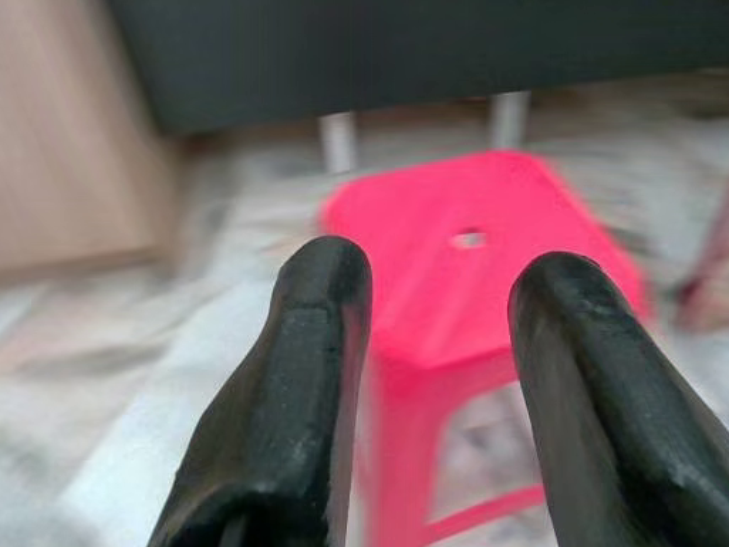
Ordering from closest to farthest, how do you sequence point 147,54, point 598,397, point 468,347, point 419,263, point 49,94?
point 598,397 → point 468,347 → point 419,263 → point 49,94 → point 147,54

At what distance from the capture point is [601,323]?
7.4 centimetres

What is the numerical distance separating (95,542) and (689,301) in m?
0.872

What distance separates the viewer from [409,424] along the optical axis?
0.528m

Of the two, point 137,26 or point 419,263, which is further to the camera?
point 137,26

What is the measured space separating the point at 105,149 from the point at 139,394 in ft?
1.341

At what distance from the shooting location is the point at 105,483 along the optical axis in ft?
2.968

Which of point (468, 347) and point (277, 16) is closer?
point (468, 347)

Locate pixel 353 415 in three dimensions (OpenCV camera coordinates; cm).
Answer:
(-0.1, 1.9, 8.0)

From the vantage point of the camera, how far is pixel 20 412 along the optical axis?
99.4cm

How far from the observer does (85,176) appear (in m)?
0.979

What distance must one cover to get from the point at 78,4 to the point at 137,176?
10.96 inches

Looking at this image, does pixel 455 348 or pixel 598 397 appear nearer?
pixel 598 397

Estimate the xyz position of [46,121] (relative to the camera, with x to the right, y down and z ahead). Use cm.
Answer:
(-48.8, -23.5, 90.4)

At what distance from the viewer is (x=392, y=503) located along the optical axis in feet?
2.076

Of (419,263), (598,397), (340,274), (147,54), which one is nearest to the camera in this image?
(598,397)

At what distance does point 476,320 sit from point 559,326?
1.437 feet

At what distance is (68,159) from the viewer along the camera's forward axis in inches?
37.46

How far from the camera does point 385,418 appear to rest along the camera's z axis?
0.531 meters

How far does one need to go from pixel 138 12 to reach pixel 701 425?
1.085 meters

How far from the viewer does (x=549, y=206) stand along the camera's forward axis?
0.607 meters

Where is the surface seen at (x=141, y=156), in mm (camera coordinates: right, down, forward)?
(-403, -212, 1060)

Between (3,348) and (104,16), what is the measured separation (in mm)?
617
